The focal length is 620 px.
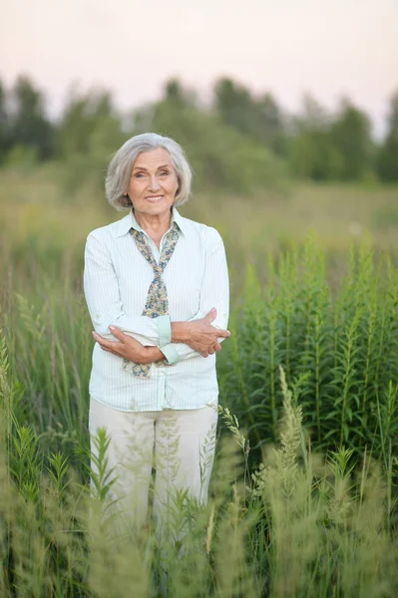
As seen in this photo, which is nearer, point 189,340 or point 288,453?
point 288,453

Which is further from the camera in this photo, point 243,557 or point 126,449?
point 126,449

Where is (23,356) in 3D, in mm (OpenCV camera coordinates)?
(-1243, 406, 4414)

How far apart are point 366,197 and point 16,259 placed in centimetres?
2406

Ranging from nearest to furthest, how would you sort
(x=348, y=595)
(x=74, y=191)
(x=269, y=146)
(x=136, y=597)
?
(x=136, y=597), (x=348, y=595), (x=74, y=191), (x=269, y=146)

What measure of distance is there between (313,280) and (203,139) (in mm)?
18133

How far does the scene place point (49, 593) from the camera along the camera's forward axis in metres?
2.43

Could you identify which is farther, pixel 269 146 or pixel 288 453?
pixel 269 146

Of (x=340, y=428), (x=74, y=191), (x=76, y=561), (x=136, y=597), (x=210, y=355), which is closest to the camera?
(x=136, y=597)

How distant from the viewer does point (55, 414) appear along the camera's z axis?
4.16 metres

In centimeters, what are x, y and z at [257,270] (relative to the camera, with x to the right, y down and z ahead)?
(82, -39, 864)

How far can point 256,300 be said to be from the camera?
407cm

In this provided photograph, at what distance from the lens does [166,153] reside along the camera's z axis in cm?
313

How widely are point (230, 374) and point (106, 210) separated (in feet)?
41.4

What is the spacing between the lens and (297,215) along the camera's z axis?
73.6 ft

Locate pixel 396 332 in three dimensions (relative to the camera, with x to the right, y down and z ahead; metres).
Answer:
(1.19, 0.20, 3.74)

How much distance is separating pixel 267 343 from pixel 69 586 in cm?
180

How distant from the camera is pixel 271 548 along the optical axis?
2586mm

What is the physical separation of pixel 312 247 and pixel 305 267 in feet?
0.43

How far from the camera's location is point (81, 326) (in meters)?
3.80

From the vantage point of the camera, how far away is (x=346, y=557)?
2260 millimetres

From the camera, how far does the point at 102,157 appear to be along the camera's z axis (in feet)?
63.2

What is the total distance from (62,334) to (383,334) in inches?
81.5
